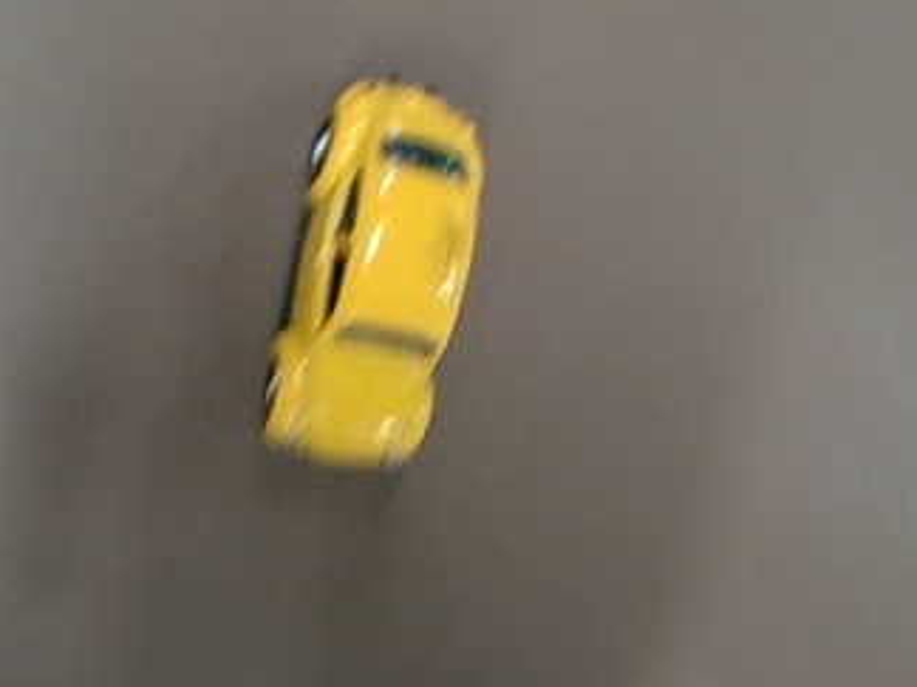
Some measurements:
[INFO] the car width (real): 5 cm
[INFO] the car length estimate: 11 cm
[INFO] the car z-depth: 29 cm
